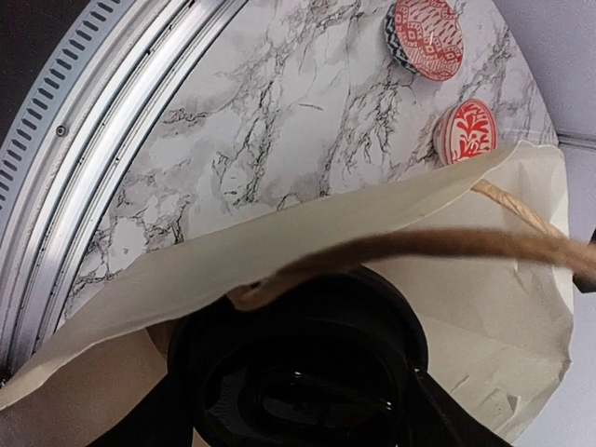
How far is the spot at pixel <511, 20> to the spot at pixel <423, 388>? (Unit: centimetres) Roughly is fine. 69 cm
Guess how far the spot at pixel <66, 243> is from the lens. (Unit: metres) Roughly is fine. 0.26 m
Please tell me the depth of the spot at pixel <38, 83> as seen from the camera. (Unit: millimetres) 213 mm
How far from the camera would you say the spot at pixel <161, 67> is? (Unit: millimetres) 258 mm
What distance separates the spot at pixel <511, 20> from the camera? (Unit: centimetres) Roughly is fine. 44 cm
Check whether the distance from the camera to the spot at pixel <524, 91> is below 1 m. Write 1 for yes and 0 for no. 1
